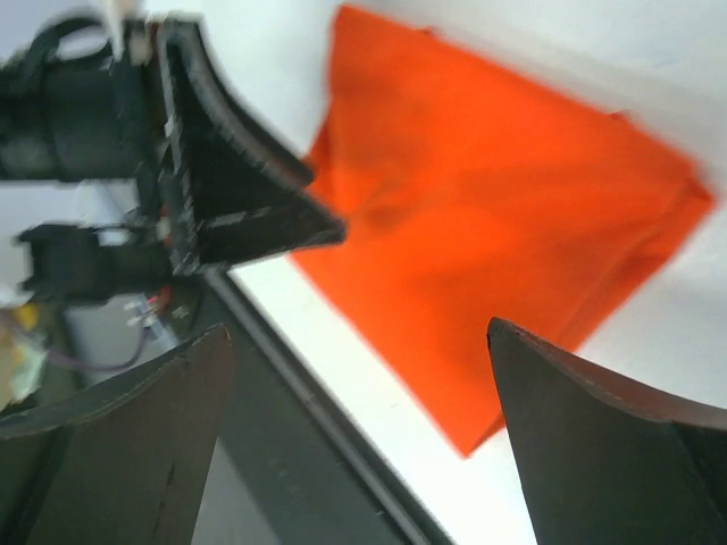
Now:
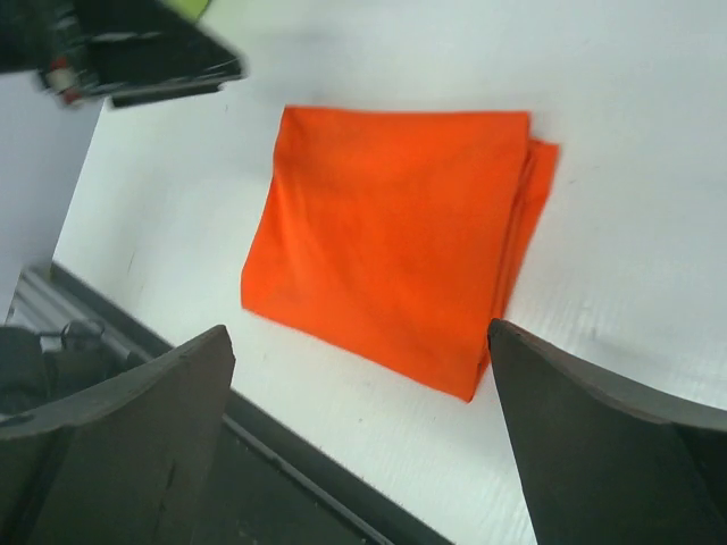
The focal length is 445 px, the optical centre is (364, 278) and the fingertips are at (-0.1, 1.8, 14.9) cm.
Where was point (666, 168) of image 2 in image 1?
out of view
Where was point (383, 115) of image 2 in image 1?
[481, 61]
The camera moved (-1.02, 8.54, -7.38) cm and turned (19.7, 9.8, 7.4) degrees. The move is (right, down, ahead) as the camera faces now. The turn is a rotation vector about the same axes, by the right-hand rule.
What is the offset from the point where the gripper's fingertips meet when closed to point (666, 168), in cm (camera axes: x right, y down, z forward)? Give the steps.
Match in image 1: out of view, so can't triangulate
Depth ≈ 26.5 cm
Right of the camera ≈ 18.2 cm
Down from the camera ≈ -6.6 cm
From the fingertips = (right, down, depth) - fingertips = (18.2, -6.6, 26.5) - (-0.1, 1.8, 14.9) = (18.3, -8.4, 11.6) cm
Would the fingertips close on that exact spot? no
